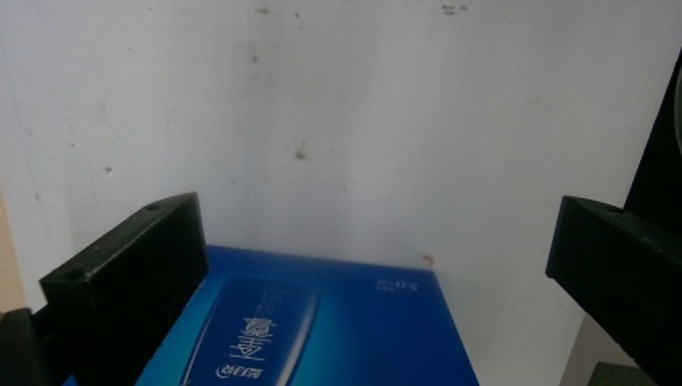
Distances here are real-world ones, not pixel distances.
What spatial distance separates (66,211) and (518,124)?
1.192 ft

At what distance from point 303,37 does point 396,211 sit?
14.5 centimetres

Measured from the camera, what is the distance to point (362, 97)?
250mm

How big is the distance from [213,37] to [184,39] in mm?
21

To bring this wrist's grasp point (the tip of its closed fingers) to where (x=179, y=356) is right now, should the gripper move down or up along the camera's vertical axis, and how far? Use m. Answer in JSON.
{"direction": "down", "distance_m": 0.077}

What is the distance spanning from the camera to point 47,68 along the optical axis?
0.252 m

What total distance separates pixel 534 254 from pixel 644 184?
96 mm

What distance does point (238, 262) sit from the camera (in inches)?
10.53

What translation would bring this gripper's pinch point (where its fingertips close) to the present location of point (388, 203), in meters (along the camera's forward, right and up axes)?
(0.161, 0.028, -0.002)

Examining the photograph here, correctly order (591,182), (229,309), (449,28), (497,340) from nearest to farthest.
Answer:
(229,309), (449,28), (591,182), (497,340)

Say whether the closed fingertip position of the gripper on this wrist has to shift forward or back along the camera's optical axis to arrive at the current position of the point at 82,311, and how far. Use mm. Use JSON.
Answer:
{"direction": "back", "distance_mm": 55}

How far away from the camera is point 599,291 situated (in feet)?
0.238

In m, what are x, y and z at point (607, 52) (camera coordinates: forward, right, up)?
(0.237, 0.184, 0.096)

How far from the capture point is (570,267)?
0.081m

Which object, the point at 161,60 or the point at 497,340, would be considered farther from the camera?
the point at 497,340

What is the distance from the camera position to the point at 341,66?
0.245 metres

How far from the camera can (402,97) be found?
9.82 inches

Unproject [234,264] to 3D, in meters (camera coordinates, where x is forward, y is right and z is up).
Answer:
(0.265, -0.080, -0.055)

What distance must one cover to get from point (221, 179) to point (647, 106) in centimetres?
31.8

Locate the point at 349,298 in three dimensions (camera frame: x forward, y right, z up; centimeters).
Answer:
(23.8, 0.7, -7.3)

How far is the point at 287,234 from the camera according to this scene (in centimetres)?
28.4

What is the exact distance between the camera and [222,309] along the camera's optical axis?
214 millimetres

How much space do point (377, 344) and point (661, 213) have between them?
0.254m

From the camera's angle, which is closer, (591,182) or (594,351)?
(591,182)

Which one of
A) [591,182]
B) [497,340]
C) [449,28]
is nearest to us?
[449,28]

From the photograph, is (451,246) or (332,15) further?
(451,246)

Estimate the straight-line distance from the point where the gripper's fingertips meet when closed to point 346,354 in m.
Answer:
0.115
